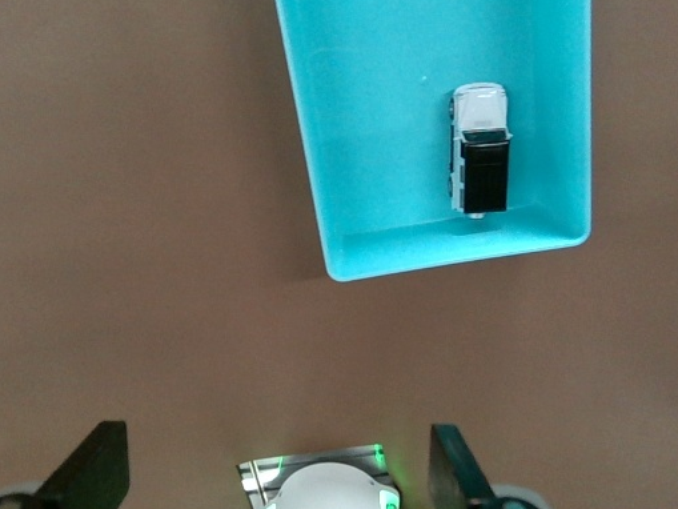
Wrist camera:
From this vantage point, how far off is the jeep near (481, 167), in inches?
19.8
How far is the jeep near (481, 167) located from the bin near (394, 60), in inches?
5.4
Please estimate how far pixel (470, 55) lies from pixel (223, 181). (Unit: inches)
11.2
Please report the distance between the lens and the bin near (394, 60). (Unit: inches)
20.2
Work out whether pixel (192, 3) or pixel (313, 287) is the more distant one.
pixel (313, 287)
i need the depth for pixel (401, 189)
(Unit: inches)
22.1
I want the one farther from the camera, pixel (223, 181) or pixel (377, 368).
pixel (377, 368)
